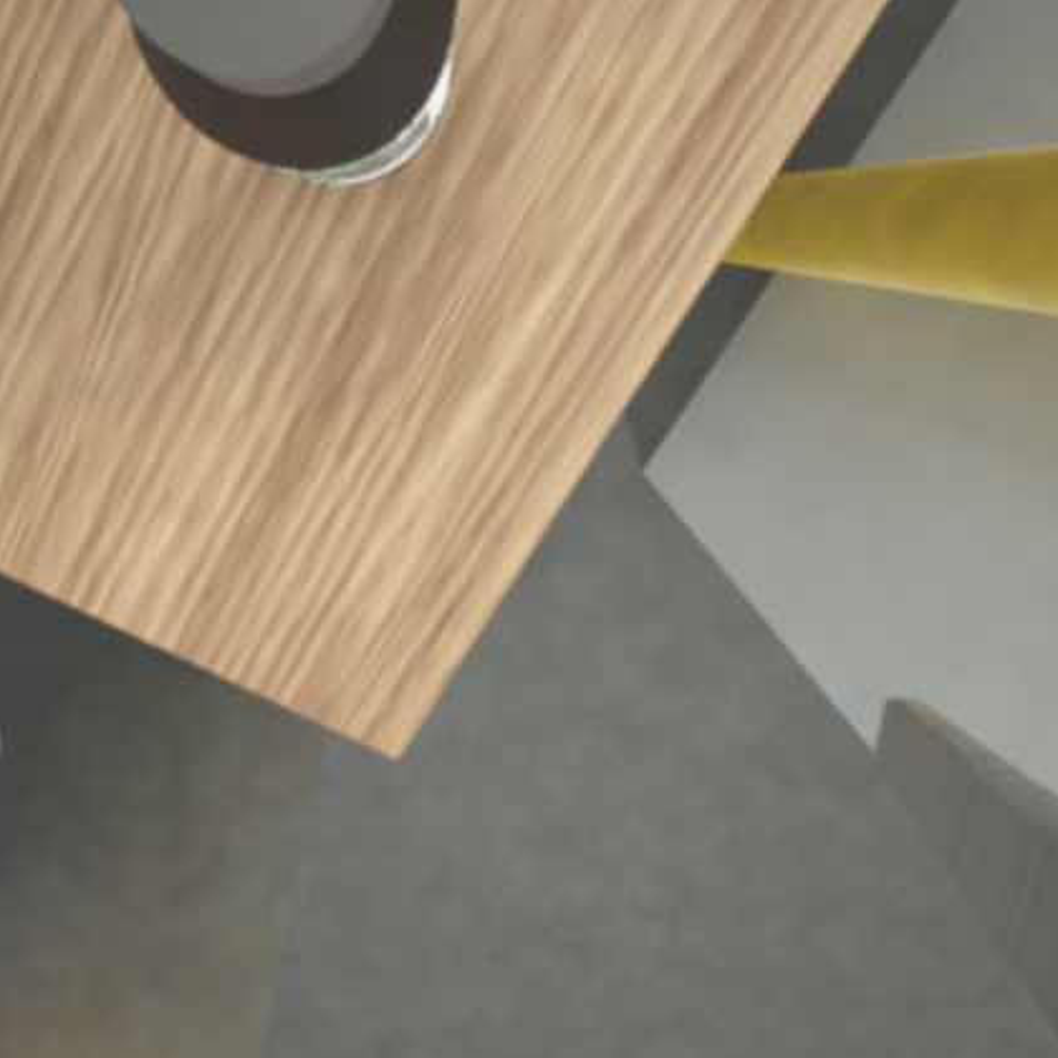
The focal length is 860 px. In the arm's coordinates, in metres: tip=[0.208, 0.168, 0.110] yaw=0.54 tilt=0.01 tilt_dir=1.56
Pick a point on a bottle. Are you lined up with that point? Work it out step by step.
Bottle: at (294, 31)
Going straight down, the gripper lands at: (431, 430)
Offset right in the picture: about -0.014 m
Offset up in the picture: about 0.066 m
Picture right, in the arm's axes = (cos(yaw), sin(yaw)) = (cos(0.54), sin(0.54)) = (0.858, 0.514)
Picture up, in the arm's axes = (-sin(yaw), cos(yaw)) = (-0.514, 0.858)
Move = offset right * picture right + offset up * picture up = -0.014 * (0.858, 0.514) + 0.066 * (-0.514, 0.858) = (-0.046, 0.049) m
Goal = tip + move = (0.208, 0.168) + (-0.046, 0.049) = (0.162, 0.217) m
Distance to move = sqrt((-0.046)^2 + 0.049^2) = 0.067 m
Lined up (within 0.02 m)? 0.067 >= 0.02, so no
